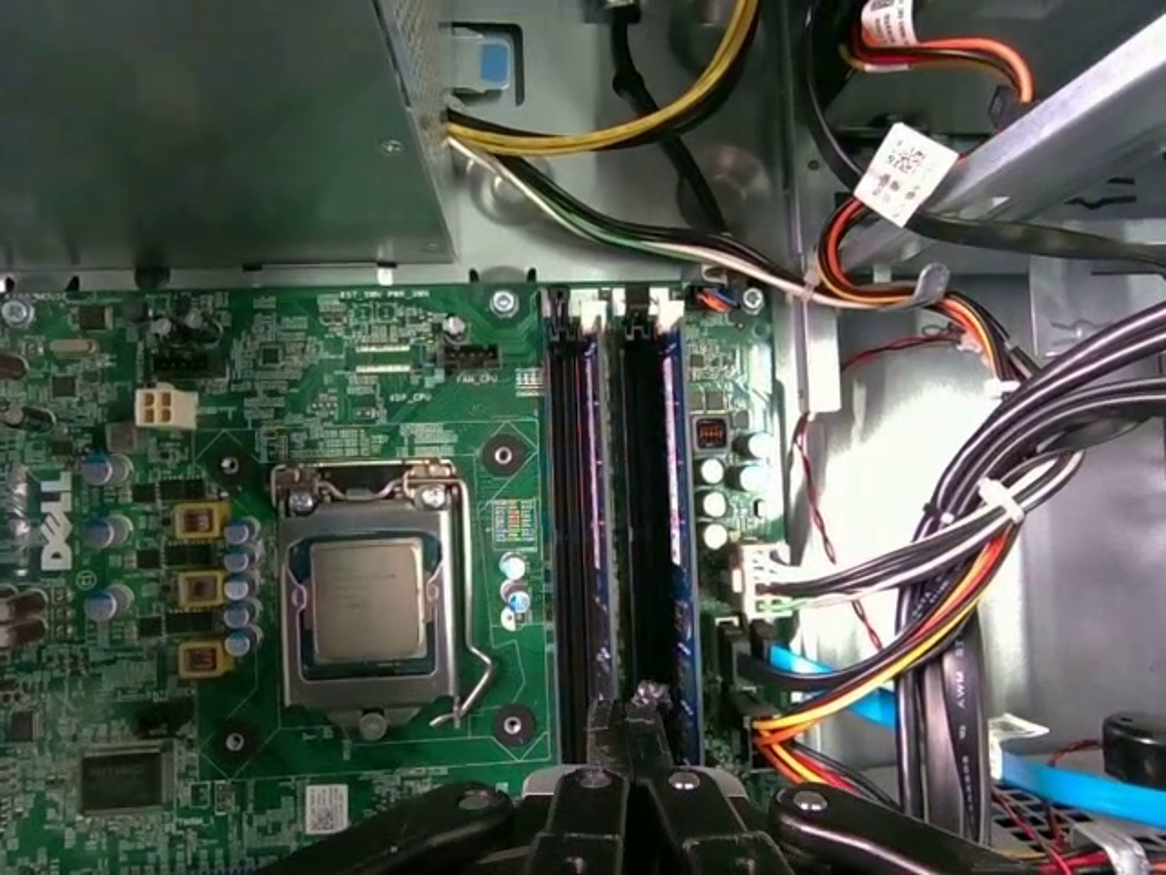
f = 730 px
> Along the viewing direction, how far away is the processor socket?
19.4cm.
> i wonder if the processor socket is wider than 5cm
Yes or no?
No.
